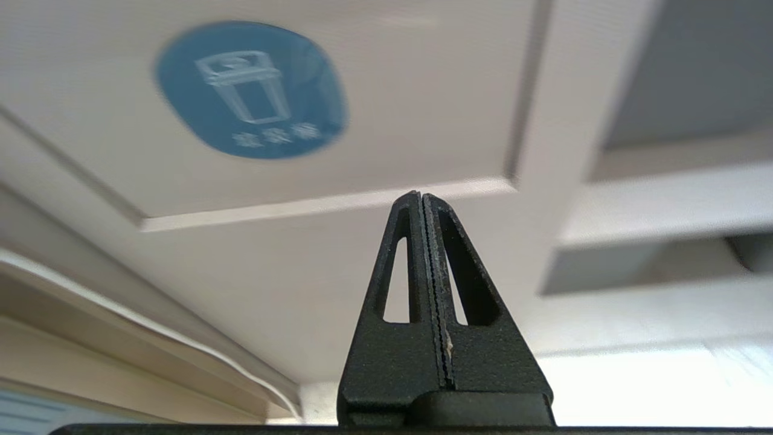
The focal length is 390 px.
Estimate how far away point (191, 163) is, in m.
0.256
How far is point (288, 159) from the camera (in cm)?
26.1
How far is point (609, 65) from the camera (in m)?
0.210
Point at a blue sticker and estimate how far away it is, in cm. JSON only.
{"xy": [250, 90], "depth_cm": 21.3}
